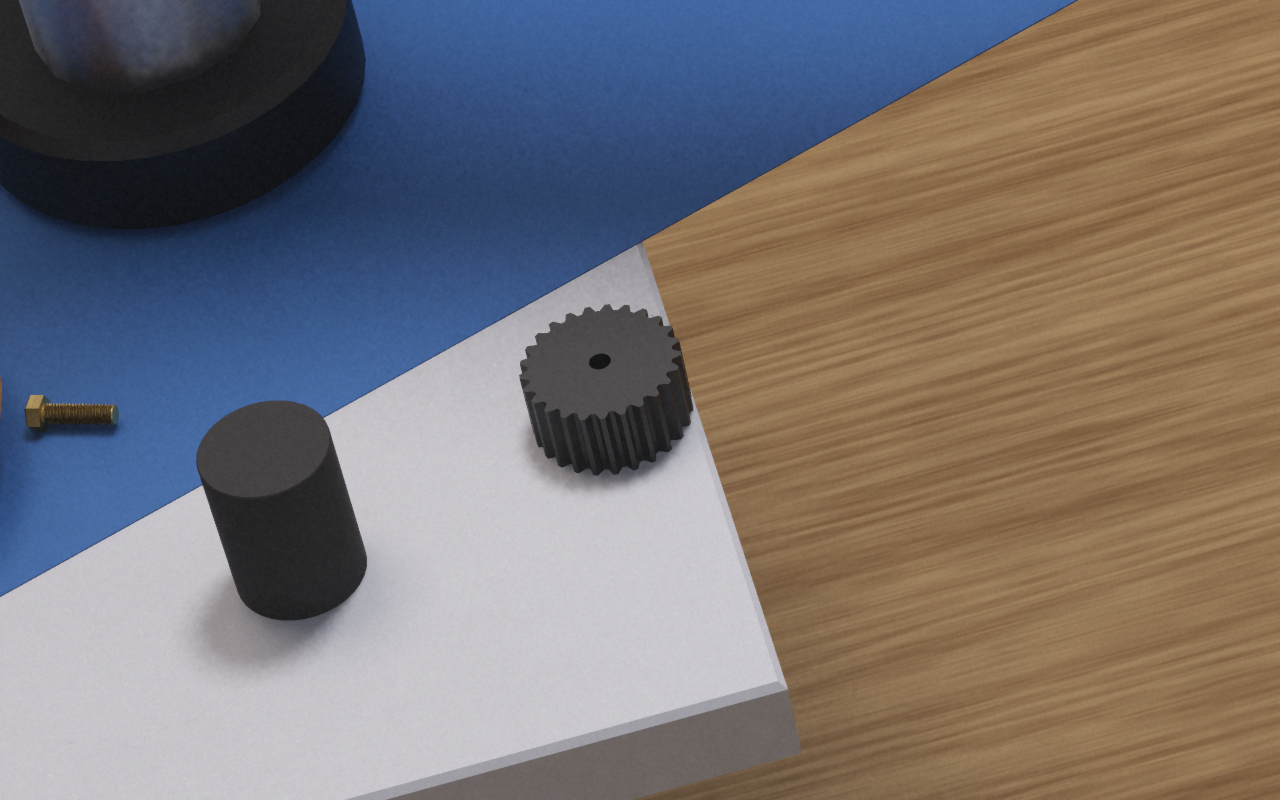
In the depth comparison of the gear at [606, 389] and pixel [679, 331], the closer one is the gear at [606, 389].
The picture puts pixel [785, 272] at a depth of 7.7 feet.
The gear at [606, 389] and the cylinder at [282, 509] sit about 0.3 feet from each other.
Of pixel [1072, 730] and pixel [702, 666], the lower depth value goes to pixel [702, 666].
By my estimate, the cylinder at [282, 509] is 4.2 feet from the camera.
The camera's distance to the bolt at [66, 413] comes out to 4.5 feet.
